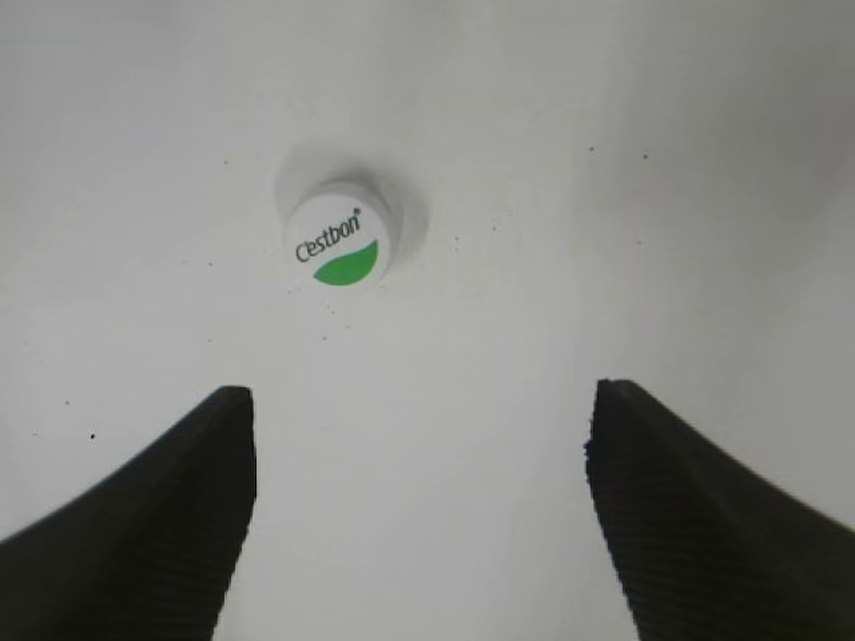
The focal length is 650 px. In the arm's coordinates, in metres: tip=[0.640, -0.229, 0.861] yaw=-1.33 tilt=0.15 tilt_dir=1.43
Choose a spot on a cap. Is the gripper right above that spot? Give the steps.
Cap: at (342, 239)
Going straight down, the gripper lands at: (454, 293)
Offset right in the image ≈ -0.030 m
Offset up in the image ≈ 0.018 m
Image right, in the arm's axes = (cos(yaw), sin(yaw)) = (cos(-1.33), sin(-1.33)) = (0.238, -0.971)
Image up, in the arm's axes = (-sin(yaw), cos(yaw)) = (0.971, 0.238)
Move = offset right × image right + offset up × image up = -0.030 × (0.238, -0.971) + 0.018 × (0.971, 0.238) = (0.010, 0.033) m
Target = tip + move = (0.640, -0.229) + (0.010, 0.033) = (0.650, -0.196) m
Length of the move = √(0.010² + 0.033²) = 0.034 m
Lined up (within 0.02 m)? 0.034 ≥ 0.02, so no
